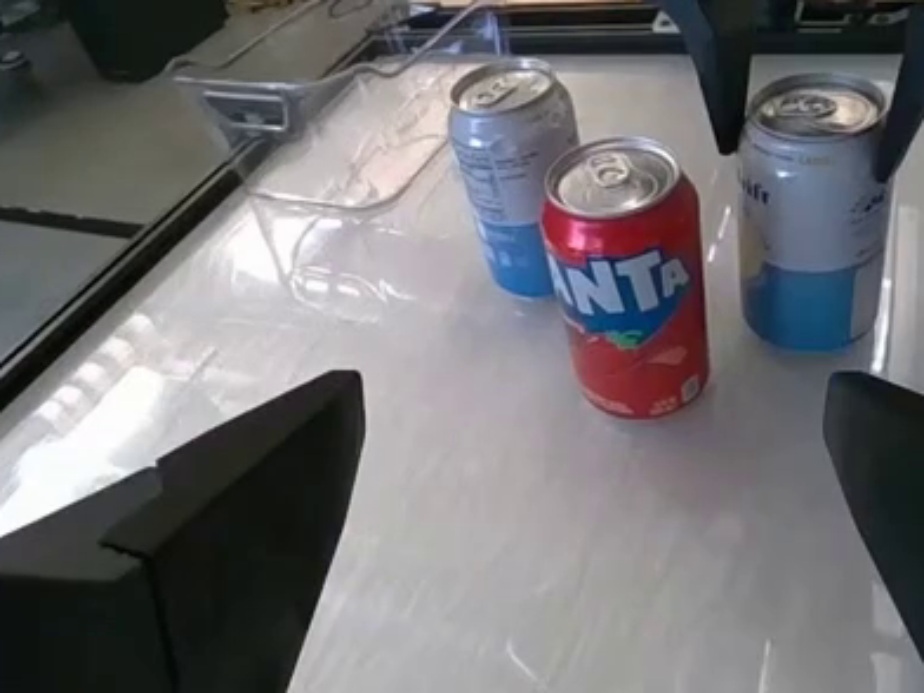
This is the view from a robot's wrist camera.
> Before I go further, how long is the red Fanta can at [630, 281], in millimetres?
Estimated 125 millimeters.
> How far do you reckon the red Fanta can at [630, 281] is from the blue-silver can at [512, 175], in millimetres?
115 millimeters
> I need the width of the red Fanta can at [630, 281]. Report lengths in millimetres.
Best guess: 60 millimeters.
